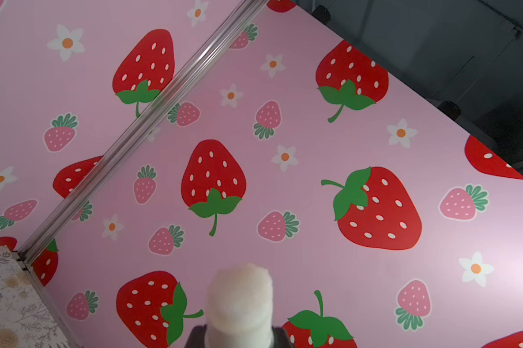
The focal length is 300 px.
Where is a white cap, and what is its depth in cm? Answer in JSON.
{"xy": [246, 277], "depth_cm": 7.2}
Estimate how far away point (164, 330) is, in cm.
67.9
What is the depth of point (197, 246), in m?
0.70
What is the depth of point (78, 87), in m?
0.59
